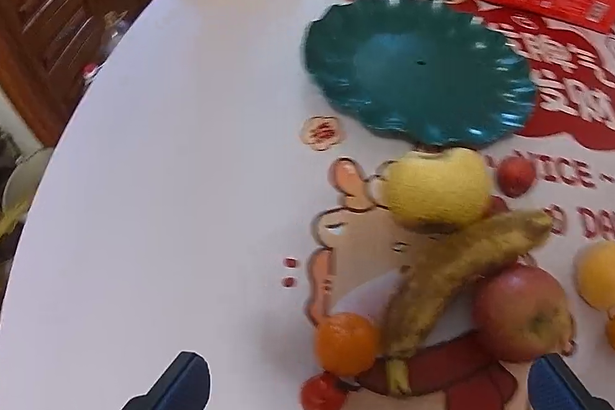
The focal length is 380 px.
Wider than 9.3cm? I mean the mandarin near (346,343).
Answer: no
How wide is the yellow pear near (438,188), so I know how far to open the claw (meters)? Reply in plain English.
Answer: The span of the yellow pear near (438,188) from edge to edge is 0.049m.
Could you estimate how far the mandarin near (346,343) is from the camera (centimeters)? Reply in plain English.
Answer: The distance from the camera to the mandarin near (346,343) is 21.8cm.
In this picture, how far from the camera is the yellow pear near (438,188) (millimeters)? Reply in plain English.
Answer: The yellow pear near (438,188) lies at roughly 236mm from the camera.
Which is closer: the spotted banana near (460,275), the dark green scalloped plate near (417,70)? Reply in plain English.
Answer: Checking the spotted banana near (460,275) against the dark green scalloped plate near (417,70), the one with less depth is the spotted banana.
